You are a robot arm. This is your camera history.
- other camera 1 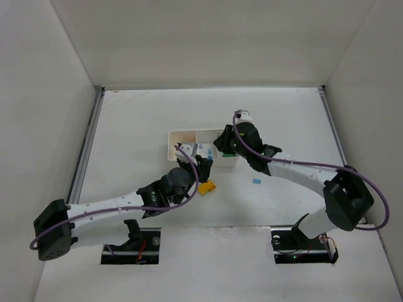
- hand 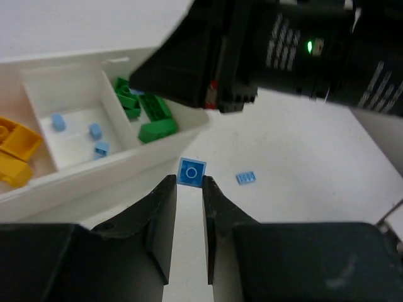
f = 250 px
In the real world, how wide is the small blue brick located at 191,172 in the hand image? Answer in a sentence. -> The small blue brick located at 191,172 in the hand image measures 16 mm across.
